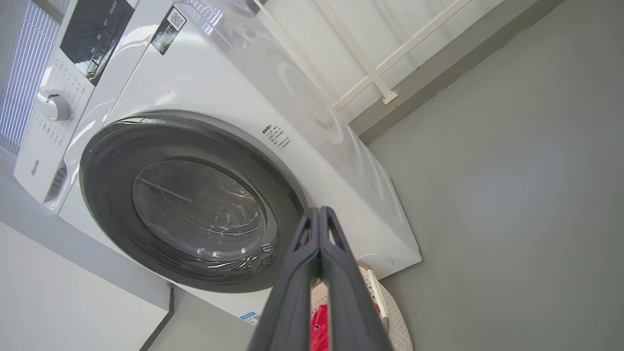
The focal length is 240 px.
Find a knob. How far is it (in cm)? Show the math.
Pixel: (53, 105)
Opposite edges: (52, 90), (52, 121)
Size in pixels = 121 − 90 = 31 px
True size ≈ 5.6 cm
Depth = focal length × true size ÷ size in pixels = 240 × 5.6 ÷ 31 = 43.4 cm
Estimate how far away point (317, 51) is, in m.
1.091
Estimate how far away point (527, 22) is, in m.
0.864
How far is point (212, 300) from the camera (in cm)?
70.1
